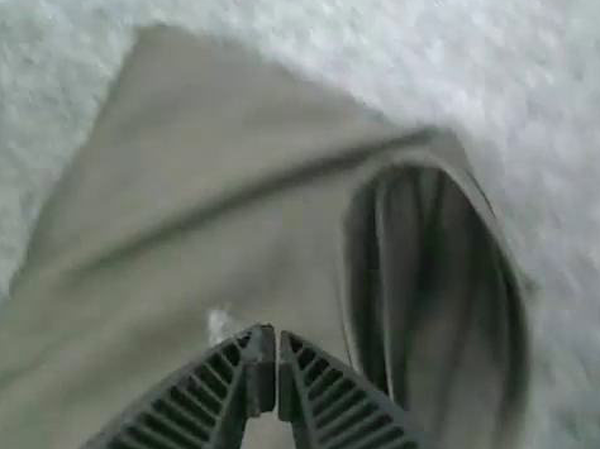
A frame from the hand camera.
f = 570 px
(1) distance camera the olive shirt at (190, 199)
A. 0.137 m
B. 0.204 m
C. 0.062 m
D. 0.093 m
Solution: B
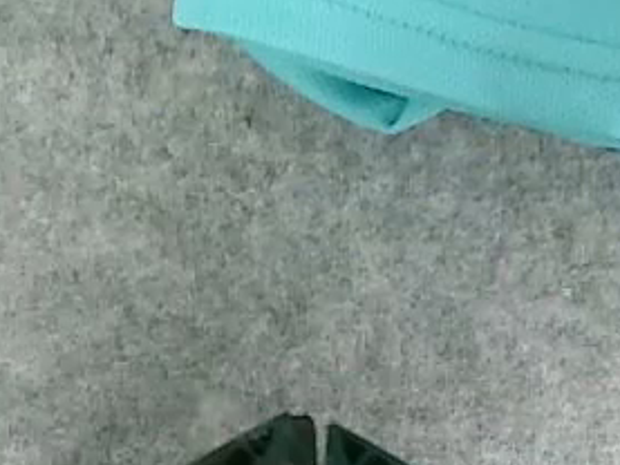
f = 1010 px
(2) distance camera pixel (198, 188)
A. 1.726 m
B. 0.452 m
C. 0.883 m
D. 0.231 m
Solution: D
